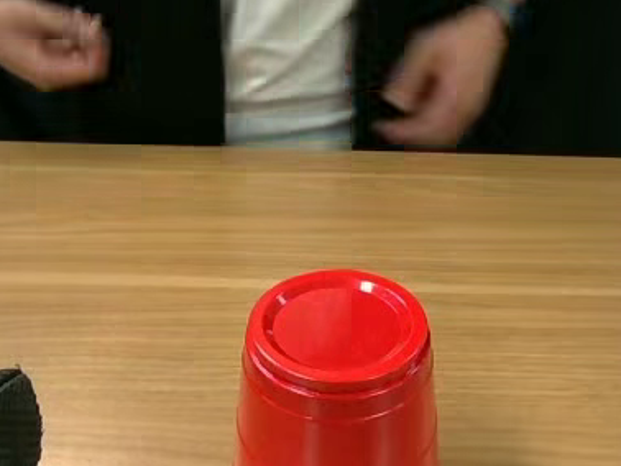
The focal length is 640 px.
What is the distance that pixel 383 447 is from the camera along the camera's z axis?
20.9 cm

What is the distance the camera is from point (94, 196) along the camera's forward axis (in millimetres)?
553

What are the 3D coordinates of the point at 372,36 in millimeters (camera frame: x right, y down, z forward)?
(63, -200, 632)

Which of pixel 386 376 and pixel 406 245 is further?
pixel 406 245

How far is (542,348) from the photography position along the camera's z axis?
379 millimetres

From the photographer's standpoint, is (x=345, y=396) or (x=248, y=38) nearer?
(x=345, y=396)

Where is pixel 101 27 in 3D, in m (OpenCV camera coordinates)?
(-0.201, -0.198, 0.604)

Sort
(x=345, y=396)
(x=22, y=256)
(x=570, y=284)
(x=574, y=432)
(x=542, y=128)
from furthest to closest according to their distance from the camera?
(x=542, y=128), (x=22, y=256), (x=570, y=284), (x=574, y=432), (x=345, y=396)

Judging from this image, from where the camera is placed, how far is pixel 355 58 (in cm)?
64.5

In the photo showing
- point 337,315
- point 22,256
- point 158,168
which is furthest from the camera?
point 158,168

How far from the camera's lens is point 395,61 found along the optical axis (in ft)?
2.116

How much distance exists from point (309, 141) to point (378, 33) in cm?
13.6

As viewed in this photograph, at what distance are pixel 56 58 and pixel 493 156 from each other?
1.403 feet

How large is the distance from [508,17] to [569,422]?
387 mm

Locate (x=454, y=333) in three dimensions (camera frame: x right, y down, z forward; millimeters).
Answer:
(88, 61, 393)

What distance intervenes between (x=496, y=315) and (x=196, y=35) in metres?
0.403

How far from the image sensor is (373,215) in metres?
0.519

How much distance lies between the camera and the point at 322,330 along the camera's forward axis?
21.9 cm

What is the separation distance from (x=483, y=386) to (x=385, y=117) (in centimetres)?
36.9

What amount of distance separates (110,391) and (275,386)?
18.5 centimetres

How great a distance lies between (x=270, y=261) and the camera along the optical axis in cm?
46.4

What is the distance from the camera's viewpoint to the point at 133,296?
1.416 ft

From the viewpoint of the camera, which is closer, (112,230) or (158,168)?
(112,230)
